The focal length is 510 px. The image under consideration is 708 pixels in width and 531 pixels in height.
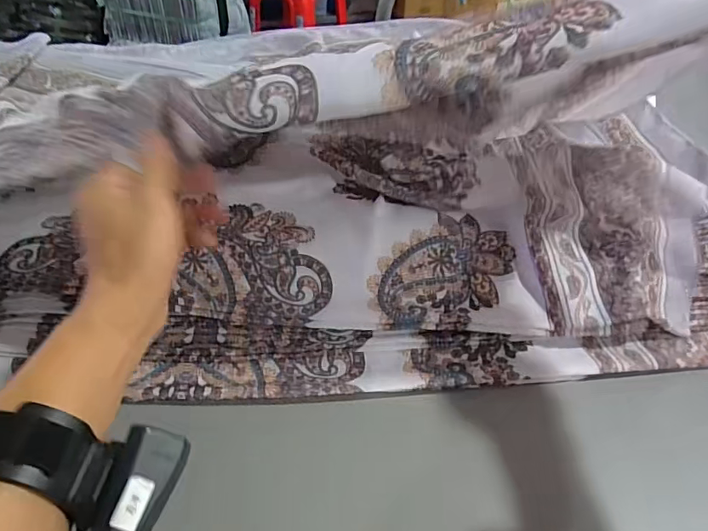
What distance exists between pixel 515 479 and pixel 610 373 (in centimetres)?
13.8

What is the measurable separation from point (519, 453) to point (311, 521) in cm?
18.2

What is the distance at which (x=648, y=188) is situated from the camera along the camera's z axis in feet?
1.572

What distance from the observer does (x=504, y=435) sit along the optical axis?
43.7 cm

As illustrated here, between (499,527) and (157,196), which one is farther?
(499,527)

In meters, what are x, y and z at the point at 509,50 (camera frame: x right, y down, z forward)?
(0.084, -0.117, 0.291)

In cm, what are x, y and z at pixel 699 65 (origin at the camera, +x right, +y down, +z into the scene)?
(59.8, -34.4, 94.9)

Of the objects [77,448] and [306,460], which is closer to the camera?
[77,448]

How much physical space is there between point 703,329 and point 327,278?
0.369 meters

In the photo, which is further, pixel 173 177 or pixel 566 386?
pixel 566 386

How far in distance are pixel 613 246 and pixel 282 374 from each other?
1.116 ft

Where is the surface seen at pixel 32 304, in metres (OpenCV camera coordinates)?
(-0.310, 0.037, 0.466)

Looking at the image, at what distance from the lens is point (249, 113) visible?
30.7 cm

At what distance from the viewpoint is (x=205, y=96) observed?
319mm

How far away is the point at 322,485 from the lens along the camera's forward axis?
0.406 metres

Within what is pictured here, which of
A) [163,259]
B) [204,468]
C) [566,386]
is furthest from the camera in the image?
[566,386]

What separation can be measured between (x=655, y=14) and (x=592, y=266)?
27.3 centimetres

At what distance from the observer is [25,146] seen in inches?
15.21

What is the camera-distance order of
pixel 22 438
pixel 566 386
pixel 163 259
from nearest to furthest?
1. pixel 22 438
2. pixel 163 259
3. pixel 566 386

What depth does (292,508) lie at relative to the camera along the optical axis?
0.390 meters

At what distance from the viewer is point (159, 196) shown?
12.02 inches

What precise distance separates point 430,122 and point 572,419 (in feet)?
1.065

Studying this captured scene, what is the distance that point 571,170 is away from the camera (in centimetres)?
49.8
